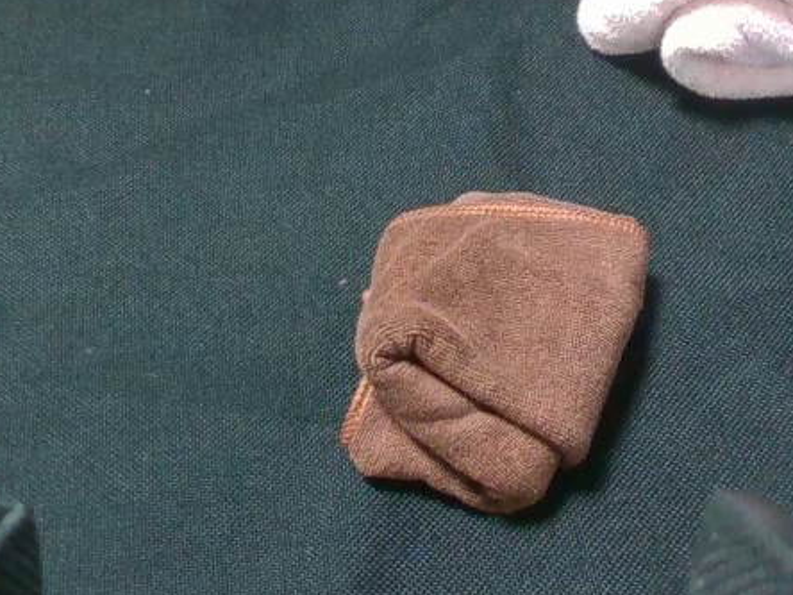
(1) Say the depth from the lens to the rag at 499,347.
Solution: 36.1 cm.
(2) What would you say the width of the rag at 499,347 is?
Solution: 8.8 cm.
